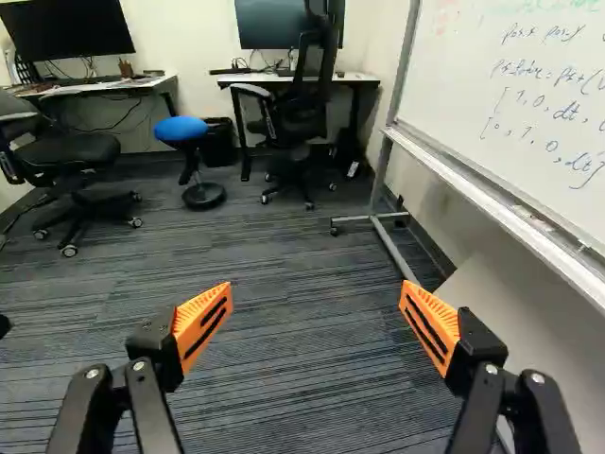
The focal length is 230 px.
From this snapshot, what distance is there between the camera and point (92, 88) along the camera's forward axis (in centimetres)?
146.3

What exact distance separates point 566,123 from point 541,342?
2.004ft

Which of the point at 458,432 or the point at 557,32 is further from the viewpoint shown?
the point at 557,32

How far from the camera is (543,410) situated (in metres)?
0.083

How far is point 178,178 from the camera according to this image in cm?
209.6

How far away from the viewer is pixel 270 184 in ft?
6.656

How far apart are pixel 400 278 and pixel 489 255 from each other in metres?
0.474

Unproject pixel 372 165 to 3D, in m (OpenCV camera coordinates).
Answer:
(0.571, -0.658, 2.058)

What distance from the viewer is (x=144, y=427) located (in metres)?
0.079

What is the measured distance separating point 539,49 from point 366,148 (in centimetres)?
175.8

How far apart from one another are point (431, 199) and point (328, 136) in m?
1.546

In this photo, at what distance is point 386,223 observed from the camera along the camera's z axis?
161.2cm

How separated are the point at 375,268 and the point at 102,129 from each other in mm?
2786

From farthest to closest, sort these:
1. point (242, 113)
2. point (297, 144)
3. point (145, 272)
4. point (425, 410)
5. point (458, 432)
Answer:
point (242, 113) > point (297, 144) > point (145, 272) > point (425, 410) > point (458, 432)

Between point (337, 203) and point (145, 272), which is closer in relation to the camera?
point (145, 272)

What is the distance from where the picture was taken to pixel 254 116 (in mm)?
2230

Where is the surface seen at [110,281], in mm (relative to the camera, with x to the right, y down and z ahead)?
(-1090, 243, 1206)

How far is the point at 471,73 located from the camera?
2.189ft

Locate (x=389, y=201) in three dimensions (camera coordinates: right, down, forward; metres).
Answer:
(0.628, -0.276, 1.780)

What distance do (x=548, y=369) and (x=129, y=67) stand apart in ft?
9.881

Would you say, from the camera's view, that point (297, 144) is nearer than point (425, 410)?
No

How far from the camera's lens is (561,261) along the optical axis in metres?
0.449

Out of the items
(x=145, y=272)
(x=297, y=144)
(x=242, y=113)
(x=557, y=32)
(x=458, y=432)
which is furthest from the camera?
(x=242, y=113)
